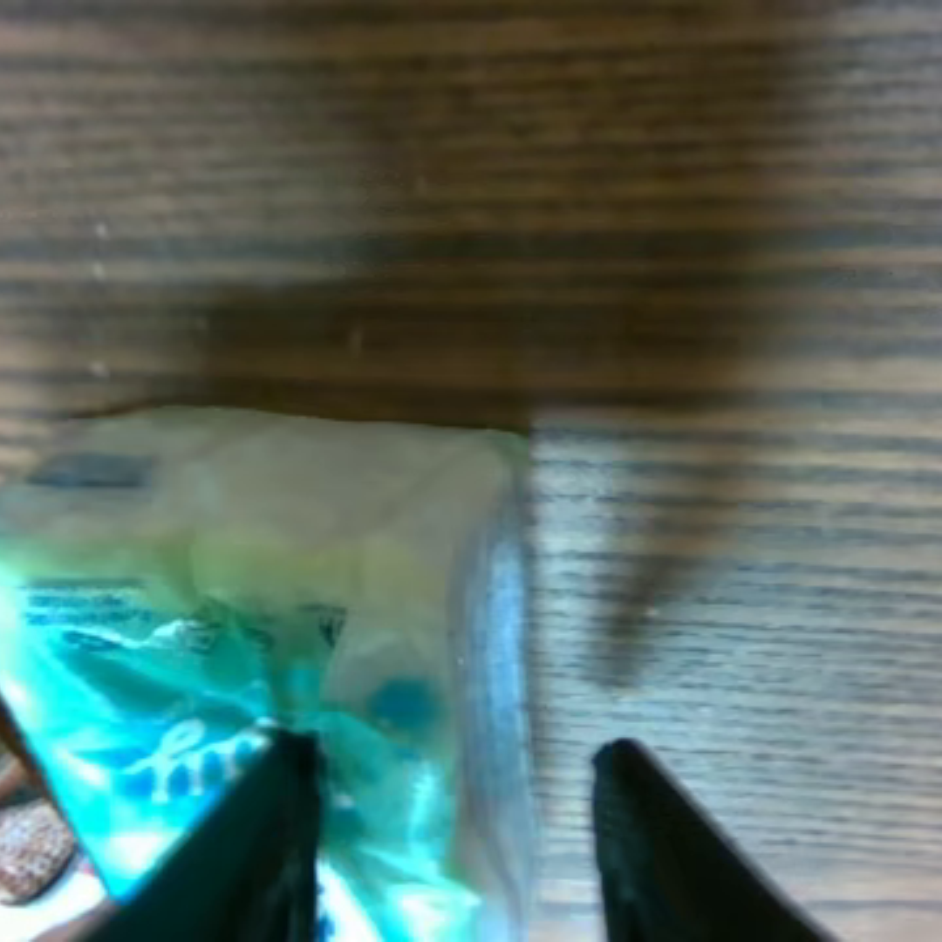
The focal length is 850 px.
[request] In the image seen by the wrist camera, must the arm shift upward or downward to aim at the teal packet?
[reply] Camera frame says up.
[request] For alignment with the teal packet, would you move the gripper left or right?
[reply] Pretty sure it's left.
